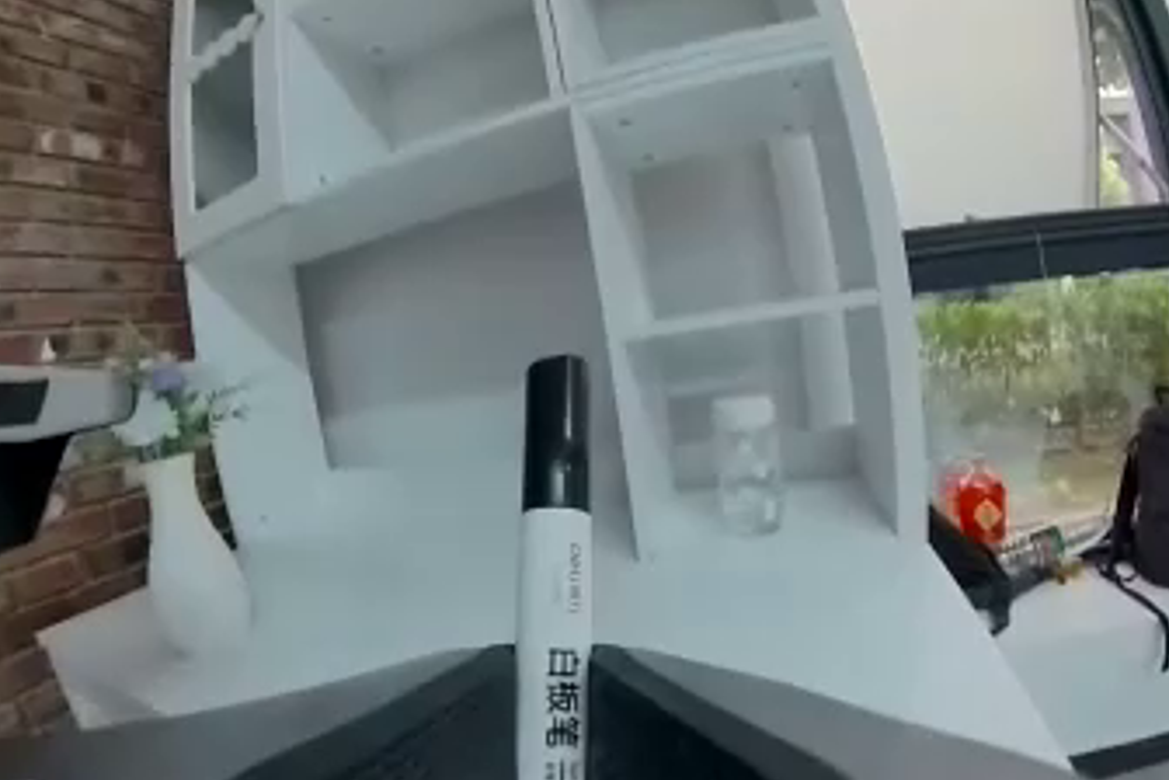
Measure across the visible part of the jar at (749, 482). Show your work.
Physical size ≈ 14.9 cm
Edges: (743, 394), (754, 533)
Size in the image = sqrt((754 - 743)^2 + (533 - 394)^2) = 139 px
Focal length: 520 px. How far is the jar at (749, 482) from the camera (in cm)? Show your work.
Depth = focal length * physical size / size in the image = 520 * 14.9 / 139 = 55.7 cm
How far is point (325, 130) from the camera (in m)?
0.71
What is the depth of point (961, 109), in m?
0.97
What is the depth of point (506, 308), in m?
0.90
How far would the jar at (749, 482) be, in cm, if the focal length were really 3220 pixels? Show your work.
Depth = focal length * physical size / size in the image = 3220 * 14.9 / 139 = 345.2 cm
